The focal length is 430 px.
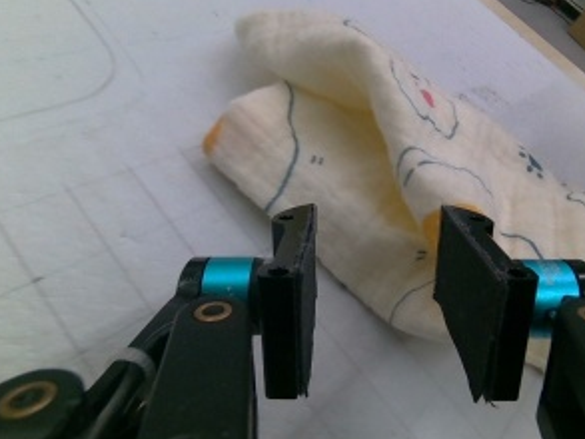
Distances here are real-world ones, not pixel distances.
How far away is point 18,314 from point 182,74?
0.365 ft

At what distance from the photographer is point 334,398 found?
0.126 m

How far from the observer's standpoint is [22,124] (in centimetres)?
14.6

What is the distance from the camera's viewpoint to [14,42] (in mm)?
165

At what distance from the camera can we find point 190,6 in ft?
0.704

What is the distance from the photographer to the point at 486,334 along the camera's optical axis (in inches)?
2.88

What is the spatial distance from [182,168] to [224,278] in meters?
0.085

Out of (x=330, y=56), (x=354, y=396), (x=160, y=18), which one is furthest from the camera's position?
(x=160, y=18)

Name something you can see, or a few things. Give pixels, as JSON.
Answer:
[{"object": "folded cloth", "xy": [472, 172]}]

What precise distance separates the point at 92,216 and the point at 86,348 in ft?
0.132

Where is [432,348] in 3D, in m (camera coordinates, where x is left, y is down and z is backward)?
(-0.049, 0.045, -0.147)

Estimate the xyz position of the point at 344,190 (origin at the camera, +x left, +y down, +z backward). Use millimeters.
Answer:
(-18, -10, -149)

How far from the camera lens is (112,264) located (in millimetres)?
129

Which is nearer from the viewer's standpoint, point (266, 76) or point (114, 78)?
point (114, 78)

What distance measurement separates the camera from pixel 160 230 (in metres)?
0.140

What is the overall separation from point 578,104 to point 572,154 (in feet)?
0.255

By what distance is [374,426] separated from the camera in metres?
0.125

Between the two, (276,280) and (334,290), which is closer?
(276,280)
